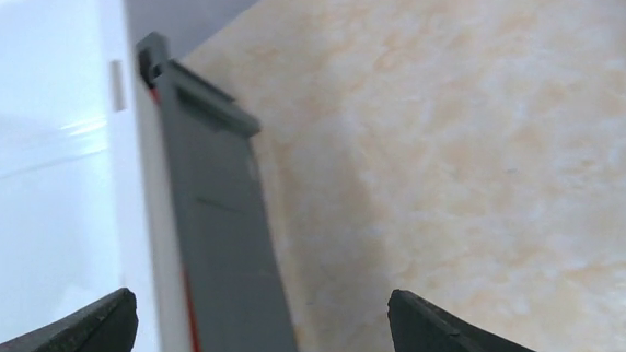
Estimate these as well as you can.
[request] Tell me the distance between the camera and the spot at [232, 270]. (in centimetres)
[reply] 40.4 cm.
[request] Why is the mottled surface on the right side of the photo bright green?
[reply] The mottled surface on the right is not bright green; it is cream and beige.
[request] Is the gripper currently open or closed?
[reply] It is open.
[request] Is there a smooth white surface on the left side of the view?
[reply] Yes, a smooth white surface is visible on the left side.
